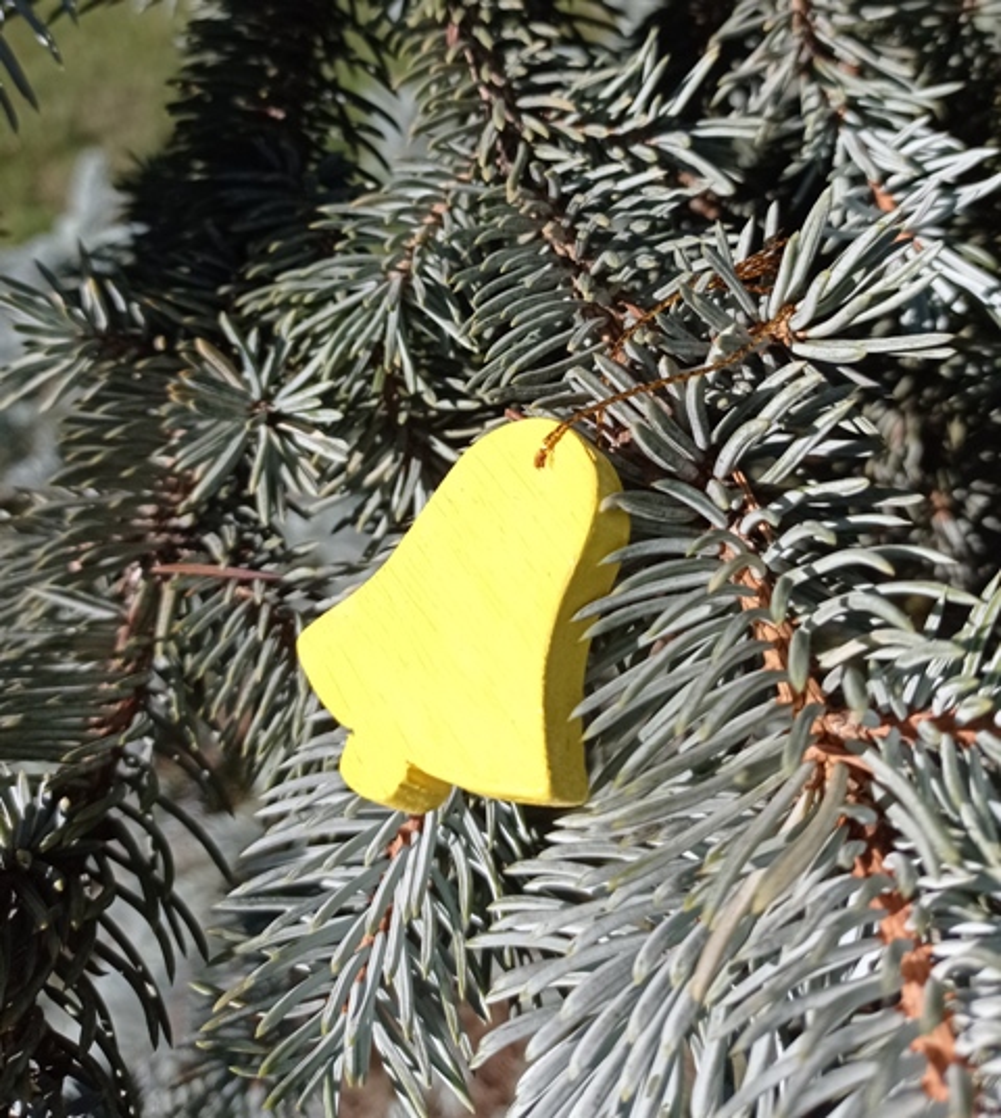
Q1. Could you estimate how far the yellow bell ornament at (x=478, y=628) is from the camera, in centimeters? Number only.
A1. 22.4

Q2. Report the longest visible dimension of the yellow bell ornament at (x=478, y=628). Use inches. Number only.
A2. 2.0

